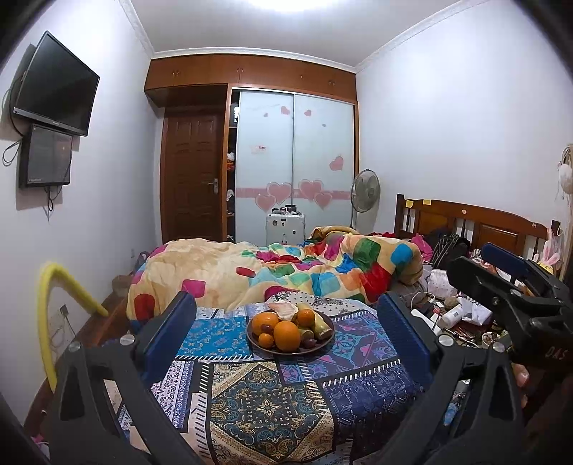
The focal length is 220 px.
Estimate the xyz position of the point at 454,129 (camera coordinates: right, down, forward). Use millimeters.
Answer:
(1208, -731, 1113)

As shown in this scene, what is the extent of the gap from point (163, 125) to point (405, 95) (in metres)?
2.91

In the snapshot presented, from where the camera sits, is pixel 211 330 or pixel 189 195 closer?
pixel 211 330

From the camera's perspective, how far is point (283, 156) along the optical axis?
90.62 inches

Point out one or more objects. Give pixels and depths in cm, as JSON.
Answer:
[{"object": "patchwork cloth", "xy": [272, 401], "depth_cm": 26.8}, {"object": "brown plate", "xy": [324, 343], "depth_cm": 39.1}]

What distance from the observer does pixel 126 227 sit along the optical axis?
1751mm

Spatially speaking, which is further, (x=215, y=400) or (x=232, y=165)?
(x=232, y=165)

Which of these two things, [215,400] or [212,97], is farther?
[212,97]

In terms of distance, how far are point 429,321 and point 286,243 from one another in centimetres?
151.1

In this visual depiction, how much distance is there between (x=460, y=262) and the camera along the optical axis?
9.5 centimetres

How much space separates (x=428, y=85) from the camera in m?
1.23

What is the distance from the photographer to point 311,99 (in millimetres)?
2224

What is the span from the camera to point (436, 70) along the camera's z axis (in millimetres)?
1089

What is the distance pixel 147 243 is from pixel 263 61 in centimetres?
257.9

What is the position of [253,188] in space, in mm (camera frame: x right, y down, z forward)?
(-365, -452, 2298)

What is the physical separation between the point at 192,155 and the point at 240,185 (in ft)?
3.07

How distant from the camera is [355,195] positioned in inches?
77.89

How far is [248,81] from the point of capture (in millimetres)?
1992
